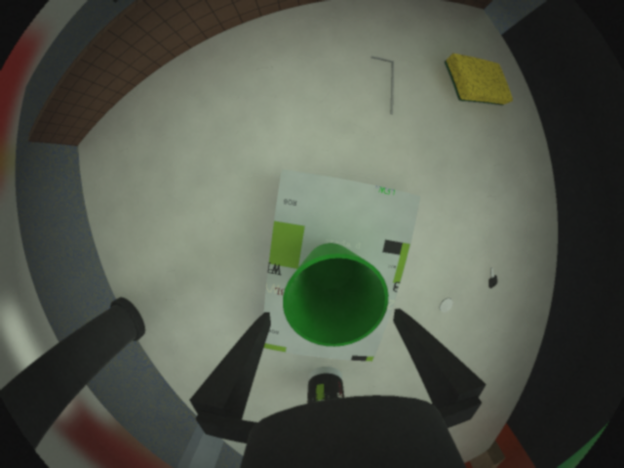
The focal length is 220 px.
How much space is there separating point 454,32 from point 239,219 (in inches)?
18.25

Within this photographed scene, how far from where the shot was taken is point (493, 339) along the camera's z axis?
0.290 m

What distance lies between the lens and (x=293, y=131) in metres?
0.241

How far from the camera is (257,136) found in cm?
24.3

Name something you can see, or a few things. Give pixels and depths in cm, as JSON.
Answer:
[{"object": "hex key", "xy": [392, 80], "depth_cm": 22.1}, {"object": "book", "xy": [342, 222], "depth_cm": 23.0}, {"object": "coin", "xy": [446, 304], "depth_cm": 27.4}, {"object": "sponge", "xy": [478, 80], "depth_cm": 18.8}, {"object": "cup", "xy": [334, 297], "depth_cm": 22.2}, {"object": "bottle", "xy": [325, 384], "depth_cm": 26.0}]

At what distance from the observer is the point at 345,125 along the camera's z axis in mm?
238

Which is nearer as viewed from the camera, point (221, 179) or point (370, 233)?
point (370, 233)

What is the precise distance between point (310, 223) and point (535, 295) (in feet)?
1.620

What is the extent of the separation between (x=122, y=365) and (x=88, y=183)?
2149 mm

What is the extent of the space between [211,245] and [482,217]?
1.260 feet

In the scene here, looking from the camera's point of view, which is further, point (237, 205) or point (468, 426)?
point (468, 426)

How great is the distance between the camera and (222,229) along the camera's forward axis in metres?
0.265

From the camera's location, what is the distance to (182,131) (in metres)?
0.242

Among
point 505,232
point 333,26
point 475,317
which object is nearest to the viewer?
point 333,26

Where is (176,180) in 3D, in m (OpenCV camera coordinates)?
(-0.185, -0.073, 0.255)

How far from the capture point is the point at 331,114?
0.775ft

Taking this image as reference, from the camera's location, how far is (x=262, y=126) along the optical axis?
0.241 meters

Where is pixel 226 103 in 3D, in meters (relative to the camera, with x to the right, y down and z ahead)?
(-0.111, -0.170, 0.235)
